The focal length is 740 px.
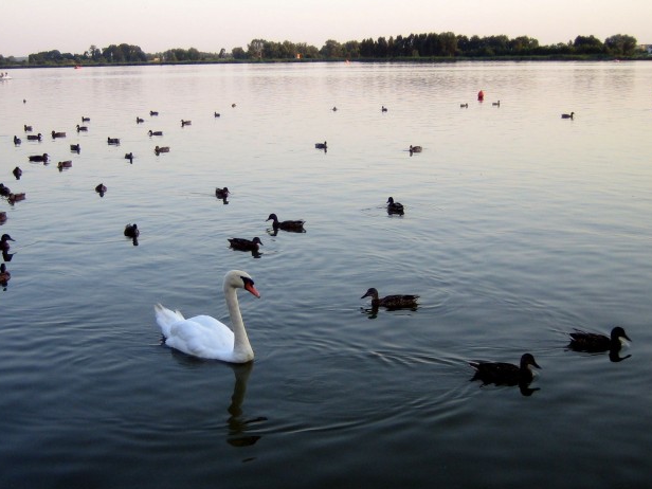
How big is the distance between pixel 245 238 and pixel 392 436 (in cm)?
1129

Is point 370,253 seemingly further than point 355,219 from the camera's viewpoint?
No

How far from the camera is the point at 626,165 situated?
2990 centimetres

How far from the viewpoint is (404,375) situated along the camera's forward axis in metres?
11.1

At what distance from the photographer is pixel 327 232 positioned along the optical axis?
65.7 feet

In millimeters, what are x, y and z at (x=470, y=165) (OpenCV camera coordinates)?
(5924, -3238, 30879)

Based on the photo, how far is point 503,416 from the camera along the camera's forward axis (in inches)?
390

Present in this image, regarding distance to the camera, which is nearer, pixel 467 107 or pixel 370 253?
pixel 370 253

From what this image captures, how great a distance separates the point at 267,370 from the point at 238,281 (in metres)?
1.66

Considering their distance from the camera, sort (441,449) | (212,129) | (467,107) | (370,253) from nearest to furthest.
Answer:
1. (441,449)
2. (370,253)
3. (212,129)
4. (467,107)

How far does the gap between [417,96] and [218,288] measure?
5569 cm

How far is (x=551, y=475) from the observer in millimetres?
8501

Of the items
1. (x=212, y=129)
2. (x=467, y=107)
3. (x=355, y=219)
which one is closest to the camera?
(x=355, y=219)

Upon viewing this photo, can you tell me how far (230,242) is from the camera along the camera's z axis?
733 inches

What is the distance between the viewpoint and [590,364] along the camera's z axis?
11.4 m

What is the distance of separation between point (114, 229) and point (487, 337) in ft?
40.5

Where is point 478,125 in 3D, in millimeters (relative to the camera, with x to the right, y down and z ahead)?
(9131, -7120, 45000)

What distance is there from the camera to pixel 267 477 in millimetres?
8483

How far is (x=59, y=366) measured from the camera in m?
11.5

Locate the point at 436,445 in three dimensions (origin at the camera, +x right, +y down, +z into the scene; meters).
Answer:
(1.35, 2.45, 9.15)

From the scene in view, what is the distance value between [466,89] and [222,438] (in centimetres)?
7209

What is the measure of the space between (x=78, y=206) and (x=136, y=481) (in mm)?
17465

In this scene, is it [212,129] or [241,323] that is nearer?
[241,323]
